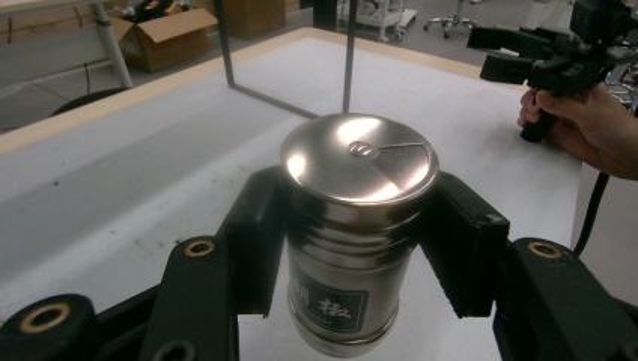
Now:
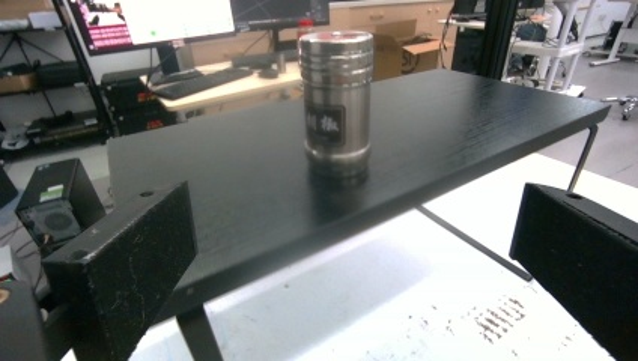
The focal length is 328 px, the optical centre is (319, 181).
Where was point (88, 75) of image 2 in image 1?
out of view
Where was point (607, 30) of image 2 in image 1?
out of view
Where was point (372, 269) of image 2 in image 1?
[175, 148]
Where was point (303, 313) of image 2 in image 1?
[76, 206]
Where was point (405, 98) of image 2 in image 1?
out of view
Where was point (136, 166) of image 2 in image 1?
out of view
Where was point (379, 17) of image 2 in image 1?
out of view
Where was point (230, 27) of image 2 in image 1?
out of view
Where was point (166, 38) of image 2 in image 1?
out of view
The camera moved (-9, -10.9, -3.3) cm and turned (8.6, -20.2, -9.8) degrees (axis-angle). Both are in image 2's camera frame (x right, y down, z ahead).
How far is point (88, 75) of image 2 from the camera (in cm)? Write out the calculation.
In image 1: out of view, so can't triangulate
Depth by eye ≈ 227.9 cm
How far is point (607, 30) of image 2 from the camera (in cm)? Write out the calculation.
In image 1: out of view, so can't triangulate
Depth by eye ≈ 406.0 cm
